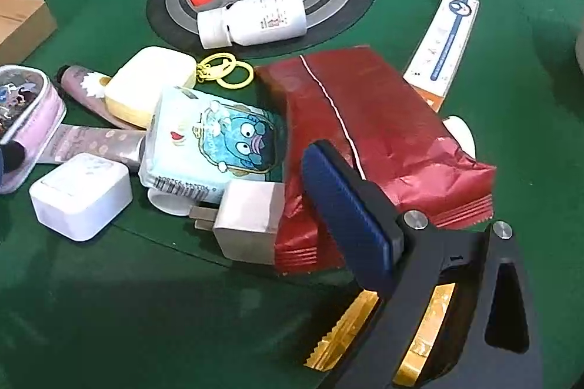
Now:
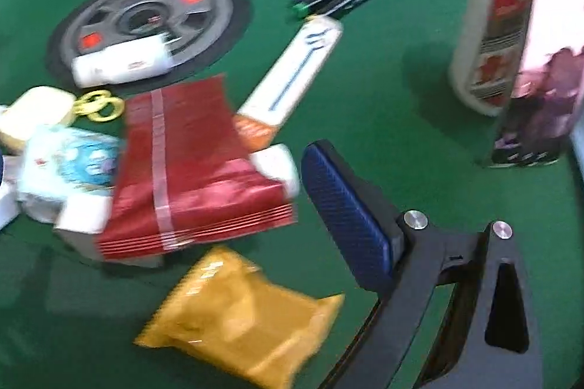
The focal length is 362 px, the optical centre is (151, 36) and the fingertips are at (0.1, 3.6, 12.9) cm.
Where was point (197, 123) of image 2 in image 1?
[374, 93]
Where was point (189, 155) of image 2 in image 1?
[381, 132]
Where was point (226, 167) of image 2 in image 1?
[433, 147]
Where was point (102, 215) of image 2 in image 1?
[272, 207]
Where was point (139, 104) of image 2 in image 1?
[287, 70]
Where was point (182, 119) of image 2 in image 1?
[352, 89]
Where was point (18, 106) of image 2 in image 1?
[128, 70]
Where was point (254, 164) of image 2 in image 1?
[457, 142]
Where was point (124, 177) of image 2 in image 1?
[296, 158]
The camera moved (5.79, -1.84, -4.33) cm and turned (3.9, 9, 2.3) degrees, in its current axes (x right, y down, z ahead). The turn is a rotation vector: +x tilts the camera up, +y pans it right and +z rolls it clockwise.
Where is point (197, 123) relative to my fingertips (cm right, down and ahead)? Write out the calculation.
Match in image 1: (374, 93)
Lens distortion: too large to triangulate
Depth ≈ 20.6 cm
Right of the camera ≈ 2.7 cm
Down from the camera ≈ 5.1 cm
From the fingertips = (right, down, depth) - fingertips = (2.7, 5.1, 20.6) - (0.1, 3.6, 12.9) = (2.6, 1.5, 7.7) cm
Between the fingers? no
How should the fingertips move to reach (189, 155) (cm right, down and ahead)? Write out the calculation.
Match in image 1: (381, 132)
Lens distortion: too large to triangulate
Depth ≈ 17.3 cm
Right of the camera ≈ 1.9 cm
Down from the camera ≈ 5.9 cm
From the fingertips = (right, down, depth) - fingertips = (1.9, 5.9, 17.3) - (0.1, 3.6, 12.9) = (1.8, 2.3, 4.4) cm
Between the fingers? no
